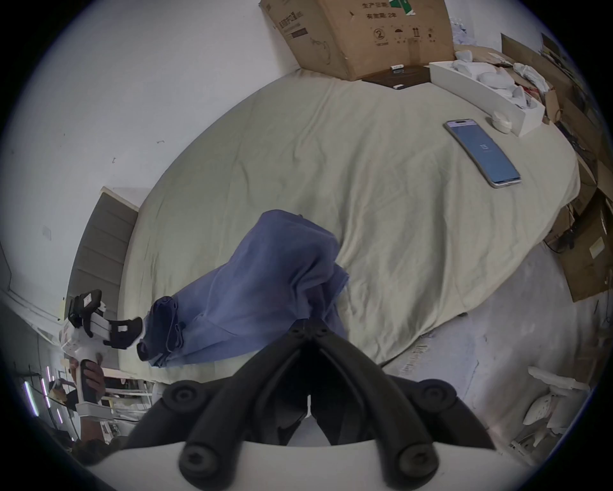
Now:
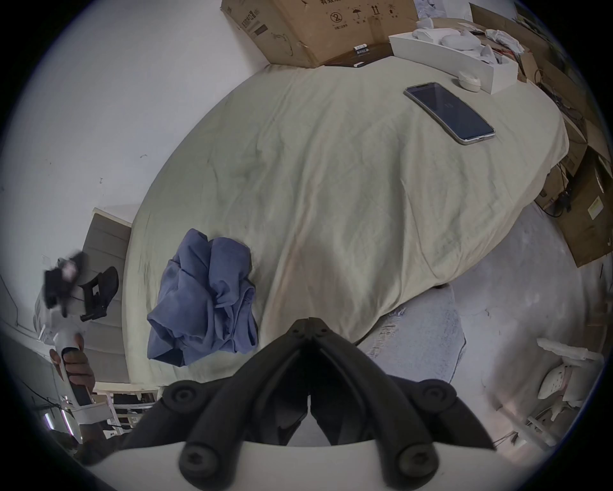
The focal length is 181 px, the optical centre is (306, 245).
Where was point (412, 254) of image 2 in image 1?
[448, 285]
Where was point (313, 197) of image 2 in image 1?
[359, 219]
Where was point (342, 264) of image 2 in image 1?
[386, 288]
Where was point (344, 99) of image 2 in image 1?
[387, 121]
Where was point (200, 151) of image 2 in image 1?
[225, 146]
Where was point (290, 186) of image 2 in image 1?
[334, 202]
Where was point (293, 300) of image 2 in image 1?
[334, 317]
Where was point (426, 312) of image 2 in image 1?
[453, 335]
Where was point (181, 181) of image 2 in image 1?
[202, 175]
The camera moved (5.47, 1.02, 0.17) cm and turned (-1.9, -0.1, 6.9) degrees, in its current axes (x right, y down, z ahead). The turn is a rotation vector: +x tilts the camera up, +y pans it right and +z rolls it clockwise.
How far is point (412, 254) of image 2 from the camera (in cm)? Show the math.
In image 1: (448, 285)
Lens distortion: too large to triangulate
Depth ≈ 14.6 cm
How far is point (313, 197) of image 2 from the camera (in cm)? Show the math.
In image 1: (359, 219)
Lens distortion: small
Corrected for the turn = (359, 219) rotated by (1.9, 0.1, -6.9) degrees = (356, 207)
Shift in x = 356 - 313 = 43 px
Pixels from centre = 356 - 306 = 50 px
Depth = (focal length × move right - pixels from centre × move ahead) / shift = (181 × 5.47 - 50 × 0.17) / 43 = (990.07 - 8.5) / 43 = 981.57 / 43 = 22.8 cm
